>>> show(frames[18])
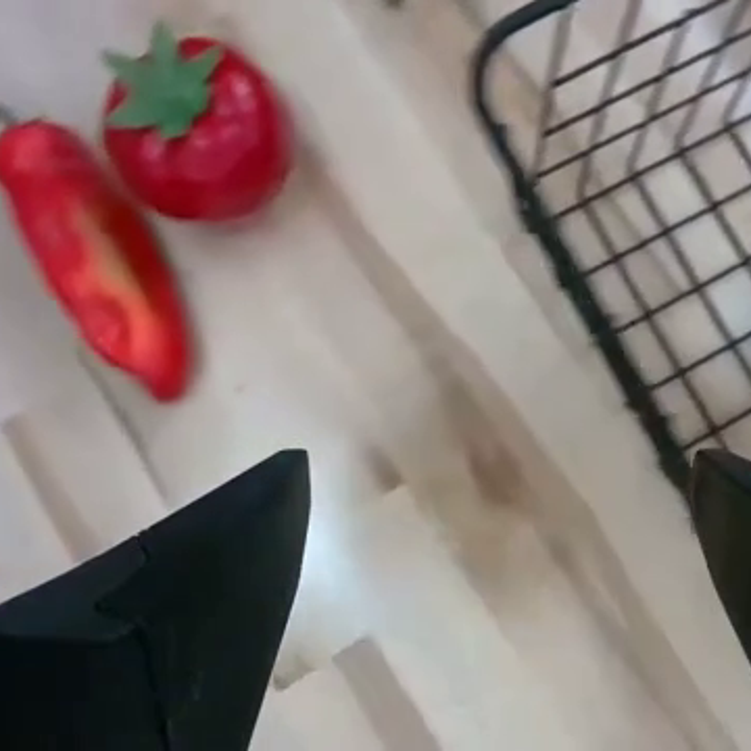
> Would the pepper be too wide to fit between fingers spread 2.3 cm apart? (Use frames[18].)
Yes.
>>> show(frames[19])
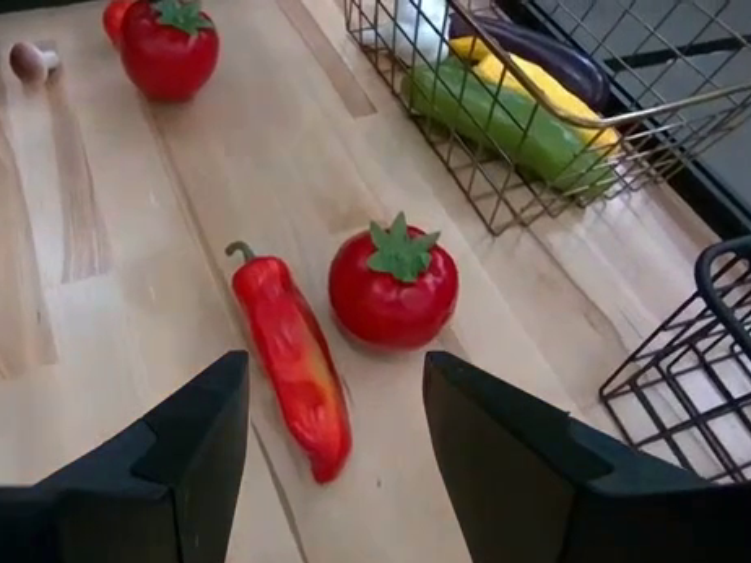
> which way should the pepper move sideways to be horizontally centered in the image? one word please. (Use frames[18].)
Right.
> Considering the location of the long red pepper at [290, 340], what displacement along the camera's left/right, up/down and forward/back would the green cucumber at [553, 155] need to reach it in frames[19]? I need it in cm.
17.8 cm left, 11.7 cm down and 9.0 cm back.
